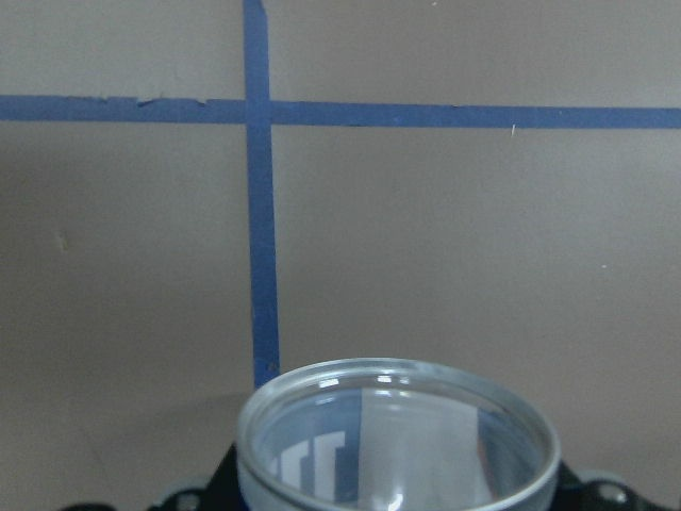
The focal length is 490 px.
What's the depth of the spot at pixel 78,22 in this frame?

Around 19.0 cm.

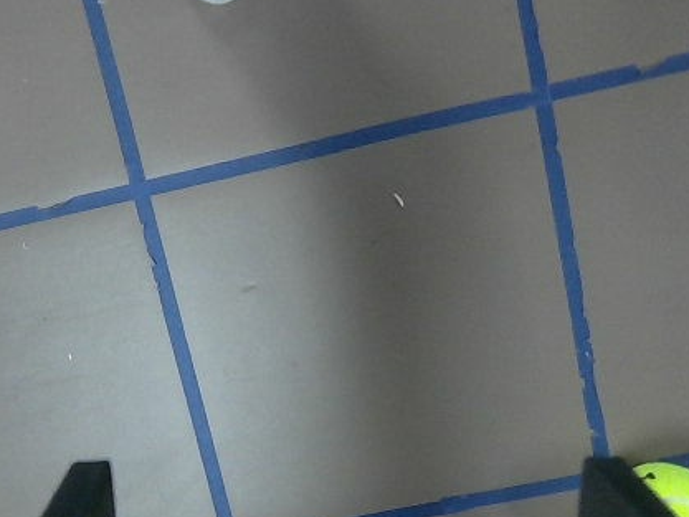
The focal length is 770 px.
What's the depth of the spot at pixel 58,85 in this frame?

Around 44.6 cm.

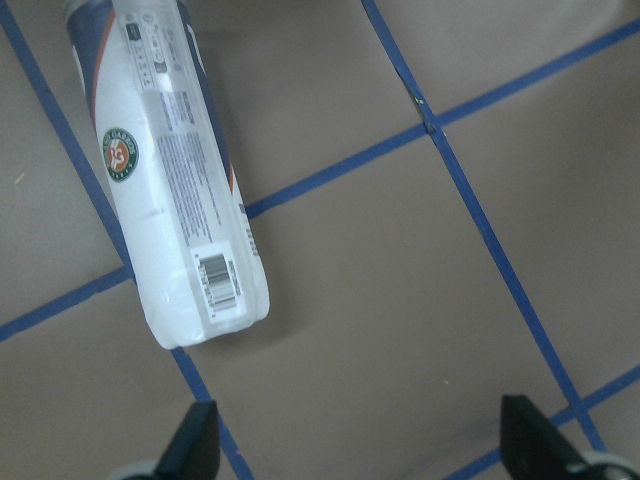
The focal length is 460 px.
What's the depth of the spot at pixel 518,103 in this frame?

Around 35.5 cm.

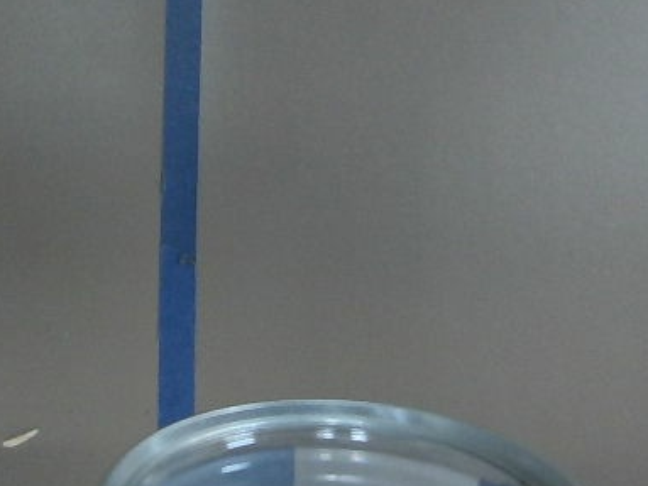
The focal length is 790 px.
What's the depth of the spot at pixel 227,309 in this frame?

Around 21.6 cm.

